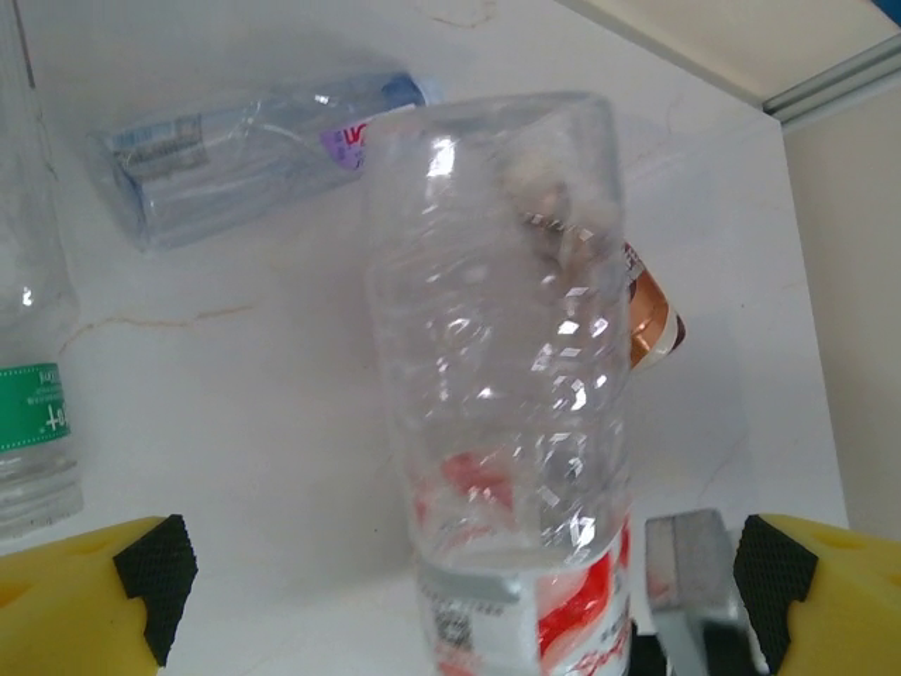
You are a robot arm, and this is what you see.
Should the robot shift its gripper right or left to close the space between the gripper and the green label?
left
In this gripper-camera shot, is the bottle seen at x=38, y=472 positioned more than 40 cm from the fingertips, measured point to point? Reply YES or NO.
NO
